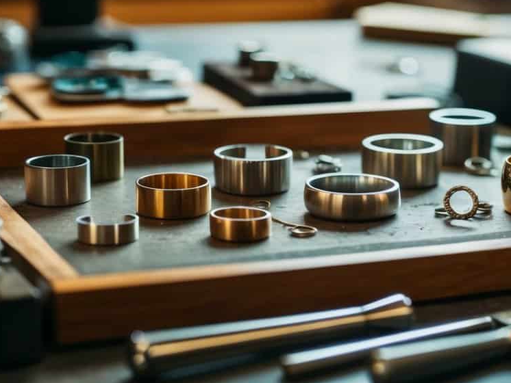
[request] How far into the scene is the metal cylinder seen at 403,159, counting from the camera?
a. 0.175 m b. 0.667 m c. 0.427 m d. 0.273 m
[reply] c
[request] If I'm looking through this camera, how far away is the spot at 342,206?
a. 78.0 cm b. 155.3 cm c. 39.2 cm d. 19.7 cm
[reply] c
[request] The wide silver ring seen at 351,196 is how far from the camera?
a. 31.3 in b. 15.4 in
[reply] b
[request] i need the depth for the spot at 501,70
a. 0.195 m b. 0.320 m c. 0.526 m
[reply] c
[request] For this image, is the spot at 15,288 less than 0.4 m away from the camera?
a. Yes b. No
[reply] a
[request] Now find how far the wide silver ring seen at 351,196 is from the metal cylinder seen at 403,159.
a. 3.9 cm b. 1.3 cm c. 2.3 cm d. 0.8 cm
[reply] a
